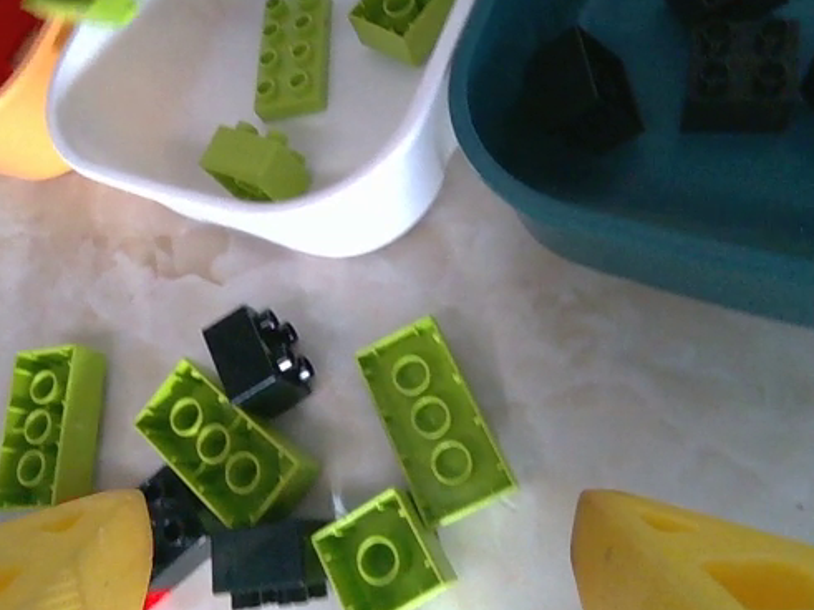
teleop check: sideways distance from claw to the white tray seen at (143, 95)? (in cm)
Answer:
left by 10 centimetres
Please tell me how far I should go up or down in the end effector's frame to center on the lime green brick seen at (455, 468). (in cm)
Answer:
down by 7 centimetres
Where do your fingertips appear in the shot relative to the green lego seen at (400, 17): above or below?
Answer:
below
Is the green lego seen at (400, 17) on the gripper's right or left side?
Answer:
right
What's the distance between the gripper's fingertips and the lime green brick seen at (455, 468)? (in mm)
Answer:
about 122 millimetres
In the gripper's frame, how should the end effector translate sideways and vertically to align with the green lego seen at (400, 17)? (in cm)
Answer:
right by 2 centimetres, up by 5 centimetres
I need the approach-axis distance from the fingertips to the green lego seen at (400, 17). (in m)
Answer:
about 0.22 metres
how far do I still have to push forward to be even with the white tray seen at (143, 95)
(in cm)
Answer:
about 23 centimetres
